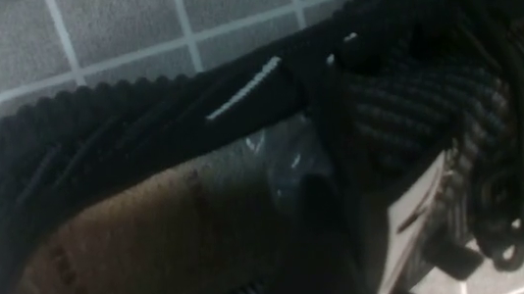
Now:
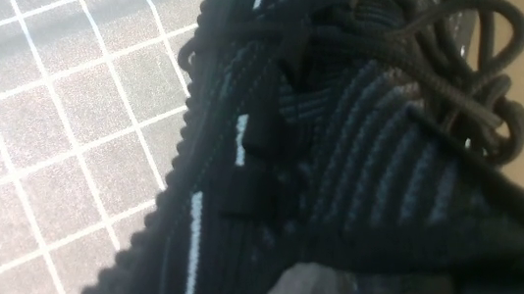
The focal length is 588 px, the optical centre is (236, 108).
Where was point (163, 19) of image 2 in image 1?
out of view
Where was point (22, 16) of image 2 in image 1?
out of view
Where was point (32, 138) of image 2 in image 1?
out of view
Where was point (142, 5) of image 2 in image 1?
out of view
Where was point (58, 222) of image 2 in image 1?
out of view
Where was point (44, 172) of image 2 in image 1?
out of view
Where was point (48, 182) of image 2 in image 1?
out of view
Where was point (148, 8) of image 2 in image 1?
out of view
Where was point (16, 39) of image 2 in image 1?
out of view
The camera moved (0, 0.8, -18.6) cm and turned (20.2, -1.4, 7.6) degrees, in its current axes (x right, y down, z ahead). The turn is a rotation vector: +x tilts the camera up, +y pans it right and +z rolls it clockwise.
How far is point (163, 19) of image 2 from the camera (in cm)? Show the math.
Match in image 1: out of view, so can't triangulate
Depth by eye ≈ 39.0 cm
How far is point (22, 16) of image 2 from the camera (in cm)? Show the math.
Match in image 1: out of view, so can't triangulate
Depth by eye ≈ 37.3 cm
